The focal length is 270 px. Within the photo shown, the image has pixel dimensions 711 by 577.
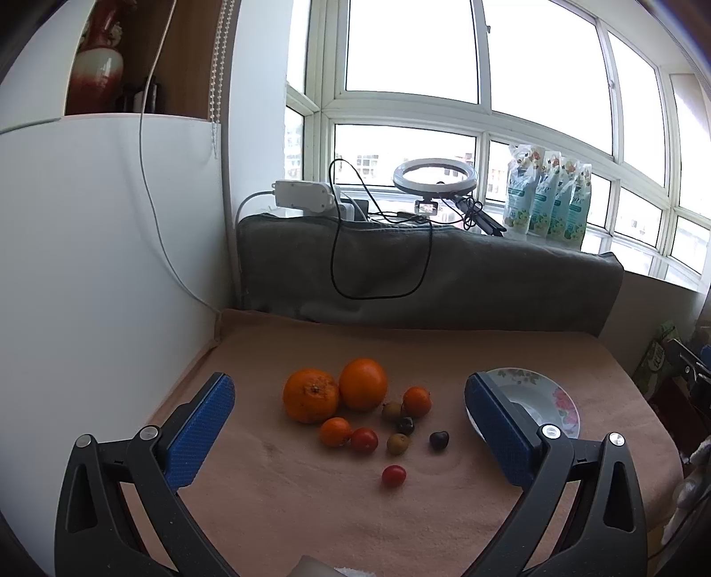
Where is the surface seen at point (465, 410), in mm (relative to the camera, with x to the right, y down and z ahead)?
(158, 162, 329)

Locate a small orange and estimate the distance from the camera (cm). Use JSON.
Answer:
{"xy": [417, 401], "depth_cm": 31.7}

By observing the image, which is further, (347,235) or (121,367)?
(347,235)

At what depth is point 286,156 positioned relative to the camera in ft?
2.943

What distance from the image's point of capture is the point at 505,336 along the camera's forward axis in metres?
0.465

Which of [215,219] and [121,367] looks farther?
[215,219]

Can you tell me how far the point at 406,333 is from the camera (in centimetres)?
47.9

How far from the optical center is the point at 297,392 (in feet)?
1.008

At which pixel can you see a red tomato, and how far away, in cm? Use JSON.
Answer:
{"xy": [365, 439], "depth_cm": 27.4}

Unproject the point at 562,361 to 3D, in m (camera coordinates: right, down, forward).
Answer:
(0.407, 0.131, 0.393)

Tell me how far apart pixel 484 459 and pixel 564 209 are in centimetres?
62.2

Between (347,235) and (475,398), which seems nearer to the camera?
(475,398)

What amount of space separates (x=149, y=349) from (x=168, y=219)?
0.578 ft

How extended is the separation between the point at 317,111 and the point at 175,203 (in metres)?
0.923

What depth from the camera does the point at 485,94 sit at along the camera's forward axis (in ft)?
2.800

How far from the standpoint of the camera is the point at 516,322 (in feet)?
1.527

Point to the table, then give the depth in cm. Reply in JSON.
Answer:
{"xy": [444, 346], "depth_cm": 45.6}

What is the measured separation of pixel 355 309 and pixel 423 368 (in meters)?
0.156

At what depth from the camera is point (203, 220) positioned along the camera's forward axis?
15.19 inches

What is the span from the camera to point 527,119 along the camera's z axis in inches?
34.84
